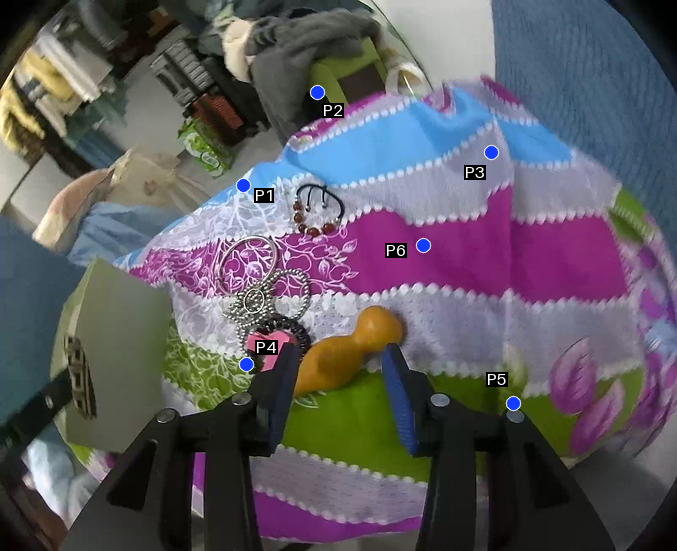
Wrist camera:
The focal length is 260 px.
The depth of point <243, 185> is 27.5 cm.
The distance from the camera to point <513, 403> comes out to 9.6 cm.
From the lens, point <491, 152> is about 13.6 cm away.
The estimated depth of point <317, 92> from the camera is 49.0 cm.
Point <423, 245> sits 16.6 cm from the camera.
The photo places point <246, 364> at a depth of 18.3 cm.
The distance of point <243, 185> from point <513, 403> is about 31.6 cm.
